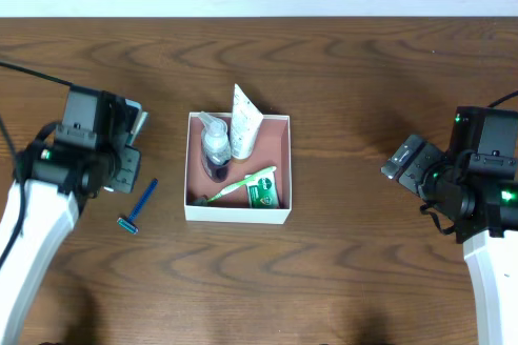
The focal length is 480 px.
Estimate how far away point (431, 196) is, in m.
0.608
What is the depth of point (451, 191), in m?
0.499
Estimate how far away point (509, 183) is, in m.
0.472
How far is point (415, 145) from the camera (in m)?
0.655
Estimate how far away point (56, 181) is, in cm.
50.2
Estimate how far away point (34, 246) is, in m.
0.464
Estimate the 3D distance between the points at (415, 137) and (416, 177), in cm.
5.6
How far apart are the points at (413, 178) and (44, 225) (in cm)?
47.5
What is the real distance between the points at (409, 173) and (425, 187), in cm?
3.1
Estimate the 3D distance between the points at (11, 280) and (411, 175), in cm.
51.2
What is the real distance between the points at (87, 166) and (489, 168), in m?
0.431
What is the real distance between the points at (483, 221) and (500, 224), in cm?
1.5
